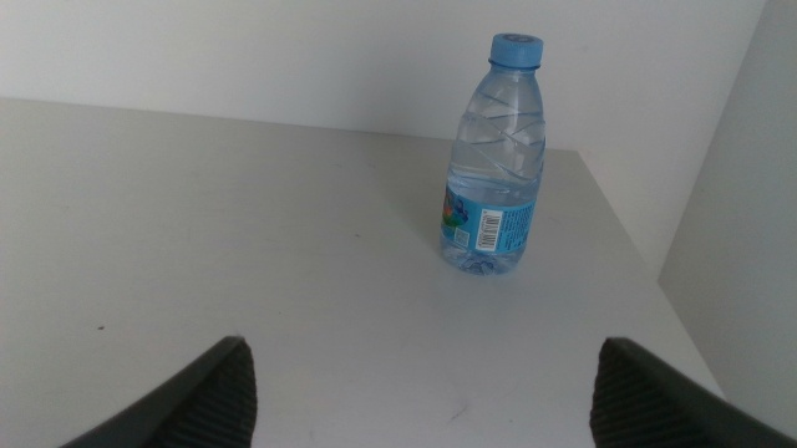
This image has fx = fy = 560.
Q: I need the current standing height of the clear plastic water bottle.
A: ~16.6 cm
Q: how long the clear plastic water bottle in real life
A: ~16.8 cm
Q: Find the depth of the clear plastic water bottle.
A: ~37.8 cm
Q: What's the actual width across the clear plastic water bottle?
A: ~6.2 cm
